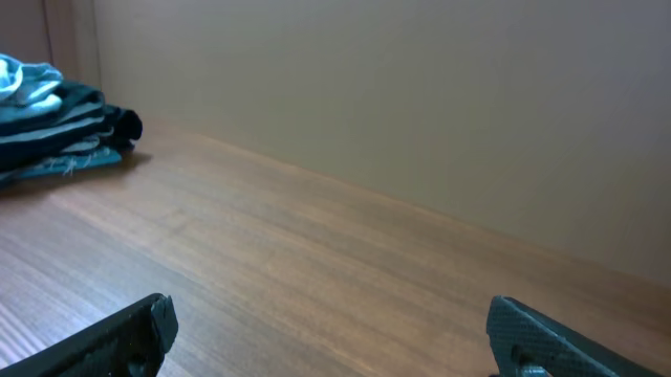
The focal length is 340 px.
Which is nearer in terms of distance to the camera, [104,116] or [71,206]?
[71,206]

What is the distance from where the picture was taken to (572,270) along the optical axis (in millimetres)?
509

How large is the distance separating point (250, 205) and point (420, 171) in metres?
0.304

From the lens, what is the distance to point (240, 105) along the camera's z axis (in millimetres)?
744

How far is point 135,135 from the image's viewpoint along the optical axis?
636 mm

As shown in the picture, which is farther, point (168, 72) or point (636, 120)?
point (168, 72)

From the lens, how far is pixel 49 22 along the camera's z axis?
32.19 inches

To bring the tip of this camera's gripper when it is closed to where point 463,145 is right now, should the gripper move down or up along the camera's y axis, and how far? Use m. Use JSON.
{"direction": "up", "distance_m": 0.105}

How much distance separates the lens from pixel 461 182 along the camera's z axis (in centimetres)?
58.6

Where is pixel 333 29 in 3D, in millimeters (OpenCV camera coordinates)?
(3, -278, 596)

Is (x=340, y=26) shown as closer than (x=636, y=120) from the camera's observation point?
No

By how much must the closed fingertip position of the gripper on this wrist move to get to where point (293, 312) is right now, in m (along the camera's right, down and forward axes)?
(-0.040, 0.095, 0.257)

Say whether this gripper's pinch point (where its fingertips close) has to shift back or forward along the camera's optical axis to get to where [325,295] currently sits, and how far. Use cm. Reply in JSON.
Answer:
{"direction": "forward", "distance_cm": 28.7}

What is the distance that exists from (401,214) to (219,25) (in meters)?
0.532

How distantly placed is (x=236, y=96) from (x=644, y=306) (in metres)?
0.780

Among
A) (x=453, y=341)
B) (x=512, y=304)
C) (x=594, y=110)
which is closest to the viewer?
(x=512, y=304)

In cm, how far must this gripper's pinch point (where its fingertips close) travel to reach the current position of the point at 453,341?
31.0

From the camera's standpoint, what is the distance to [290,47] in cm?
64.5

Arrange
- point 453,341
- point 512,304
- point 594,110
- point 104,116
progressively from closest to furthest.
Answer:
point 512,304
point 453,341
point 594,110
point 104,116

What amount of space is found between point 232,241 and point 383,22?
0.418 m

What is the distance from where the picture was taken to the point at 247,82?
71.5 cm

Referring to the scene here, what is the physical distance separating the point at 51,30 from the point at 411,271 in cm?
100.7

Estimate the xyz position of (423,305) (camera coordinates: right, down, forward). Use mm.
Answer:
(105, 136, 392)

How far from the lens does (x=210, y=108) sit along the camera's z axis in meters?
0.785

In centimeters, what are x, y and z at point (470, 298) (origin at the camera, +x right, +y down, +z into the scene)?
(16.9, 13.7, 41.4)

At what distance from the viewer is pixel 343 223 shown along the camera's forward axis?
0.537m

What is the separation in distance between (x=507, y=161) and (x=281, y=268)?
39.1 centimetres
